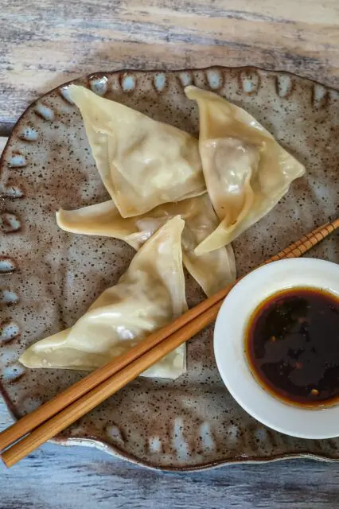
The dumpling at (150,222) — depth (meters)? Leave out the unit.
0.458
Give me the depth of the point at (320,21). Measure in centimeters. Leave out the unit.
52.5
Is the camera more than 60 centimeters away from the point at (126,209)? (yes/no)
no
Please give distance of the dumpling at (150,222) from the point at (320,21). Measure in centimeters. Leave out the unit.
17.7
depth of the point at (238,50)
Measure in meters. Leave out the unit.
0.516
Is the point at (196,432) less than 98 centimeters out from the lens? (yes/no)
yes
